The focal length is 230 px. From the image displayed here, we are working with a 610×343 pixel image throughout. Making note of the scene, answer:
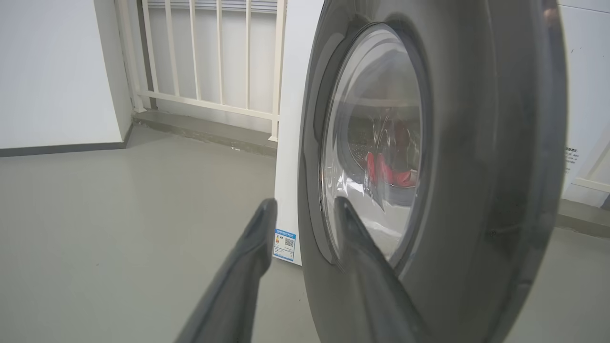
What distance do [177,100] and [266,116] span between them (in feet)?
2.109

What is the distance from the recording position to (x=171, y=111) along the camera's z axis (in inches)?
68.64

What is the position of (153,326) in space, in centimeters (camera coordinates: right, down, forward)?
(-36.8, 34.4, 54.3)

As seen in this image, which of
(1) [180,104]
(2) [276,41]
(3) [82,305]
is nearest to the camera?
(3) [82,305]

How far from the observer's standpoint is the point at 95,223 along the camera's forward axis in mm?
834

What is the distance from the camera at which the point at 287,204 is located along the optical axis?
0.634 meters

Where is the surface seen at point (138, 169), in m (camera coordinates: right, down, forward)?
(-0.914, -0.079, 1.241)

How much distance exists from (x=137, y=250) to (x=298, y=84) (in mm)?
735

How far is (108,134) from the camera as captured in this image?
4.473ft

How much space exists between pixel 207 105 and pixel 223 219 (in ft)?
3.021

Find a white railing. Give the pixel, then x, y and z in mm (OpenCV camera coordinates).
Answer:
(220, 58), at (-511, -756, 1364)

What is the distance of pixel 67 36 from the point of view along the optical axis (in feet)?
3.573

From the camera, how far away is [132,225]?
851 mm

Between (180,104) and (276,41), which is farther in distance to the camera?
(180,104)

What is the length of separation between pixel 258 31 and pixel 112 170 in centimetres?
109.6

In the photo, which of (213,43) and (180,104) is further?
(180,104)

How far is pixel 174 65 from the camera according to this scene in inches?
57.04

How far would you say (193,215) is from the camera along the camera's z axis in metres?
0.940
